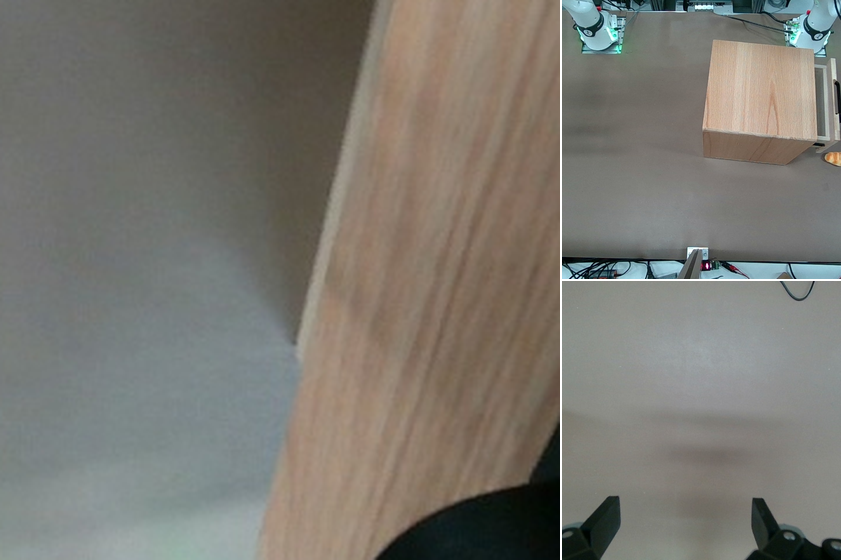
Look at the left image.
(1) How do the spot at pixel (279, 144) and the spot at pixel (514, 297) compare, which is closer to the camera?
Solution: spot at pixel (514, 297)
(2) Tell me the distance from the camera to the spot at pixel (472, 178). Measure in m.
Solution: 0.186
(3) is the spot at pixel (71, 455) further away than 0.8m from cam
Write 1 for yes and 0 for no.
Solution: 0
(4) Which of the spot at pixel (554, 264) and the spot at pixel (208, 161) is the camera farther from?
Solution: spot at pixel (208, 161)
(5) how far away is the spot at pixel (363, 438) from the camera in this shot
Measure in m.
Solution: 0.236
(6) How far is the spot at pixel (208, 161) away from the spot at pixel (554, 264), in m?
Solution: 0.249
